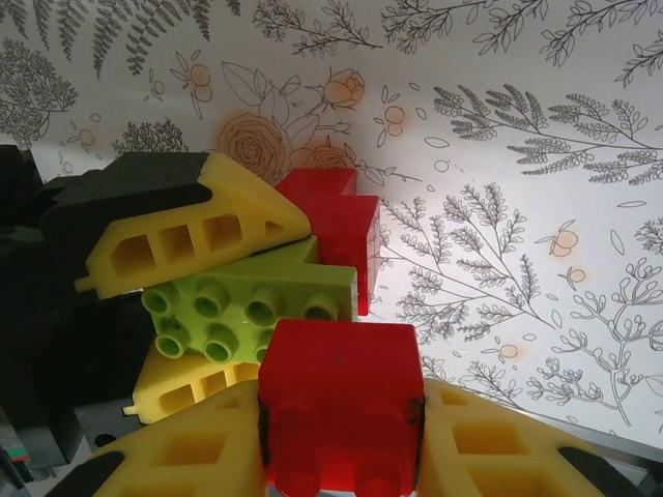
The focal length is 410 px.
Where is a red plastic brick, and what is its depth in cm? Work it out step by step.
Position in the image: (344, 424)
Endpoints: (263, 408), (422, 408)
Apparent size = 422 − 263 = 159 px
True size ≈ 3.1 cm
Depth = focal length × true size / apparent size = 410 × 3.1 / 159 = 8.0 cm
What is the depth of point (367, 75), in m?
0.182
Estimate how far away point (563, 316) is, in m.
0.207
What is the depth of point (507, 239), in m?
0.198
